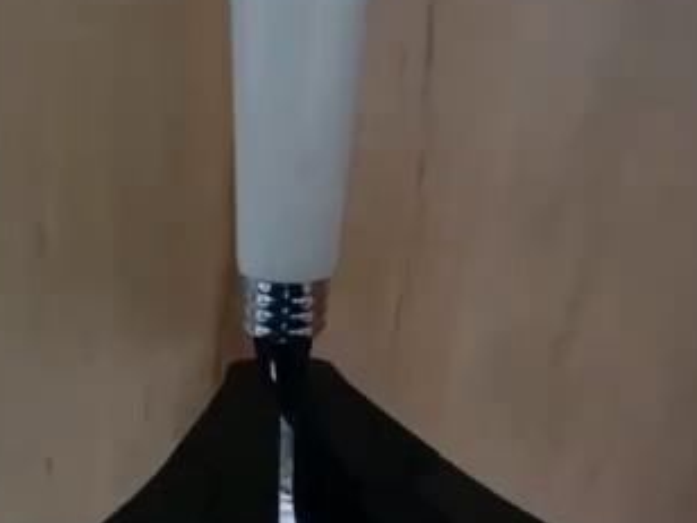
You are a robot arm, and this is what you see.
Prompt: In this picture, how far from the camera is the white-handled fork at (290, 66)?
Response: 104 millimeters.

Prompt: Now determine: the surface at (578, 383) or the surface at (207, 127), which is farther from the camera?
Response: The surface at (578, 383).

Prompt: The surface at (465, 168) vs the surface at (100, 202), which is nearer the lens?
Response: The surface at (100, 202).

